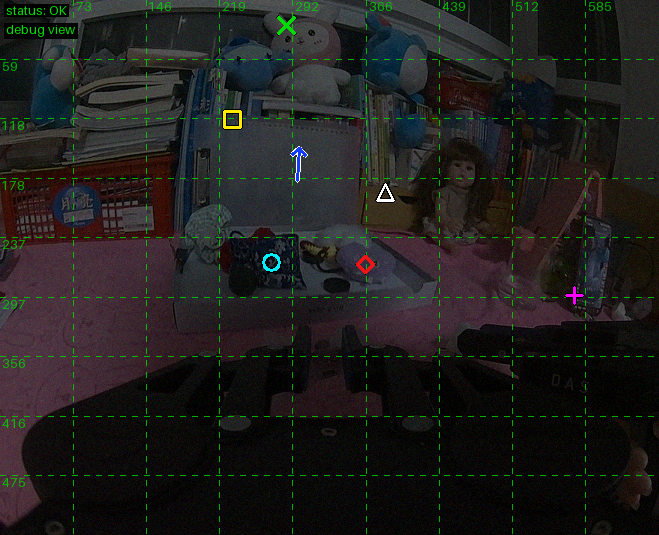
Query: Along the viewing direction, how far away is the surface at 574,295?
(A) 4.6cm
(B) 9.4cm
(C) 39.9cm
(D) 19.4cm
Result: C
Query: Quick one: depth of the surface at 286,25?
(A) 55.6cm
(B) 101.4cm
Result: A
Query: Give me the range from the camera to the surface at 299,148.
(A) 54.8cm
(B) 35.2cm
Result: A
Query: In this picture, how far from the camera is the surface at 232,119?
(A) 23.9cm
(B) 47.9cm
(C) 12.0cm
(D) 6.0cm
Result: B
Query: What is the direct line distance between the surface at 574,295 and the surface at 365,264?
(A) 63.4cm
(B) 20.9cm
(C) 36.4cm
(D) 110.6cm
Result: C
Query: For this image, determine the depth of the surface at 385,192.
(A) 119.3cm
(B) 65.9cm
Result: B
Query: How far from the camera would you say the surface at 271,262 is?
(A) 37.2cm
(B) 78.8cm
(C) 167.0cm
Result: A
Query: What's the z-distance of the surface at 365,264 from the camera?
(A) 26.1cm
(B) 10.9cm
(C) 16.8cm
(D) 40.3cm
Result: D
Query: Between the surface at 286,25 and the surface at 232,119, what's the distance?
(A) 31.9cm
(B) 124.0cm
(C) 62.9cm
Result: A
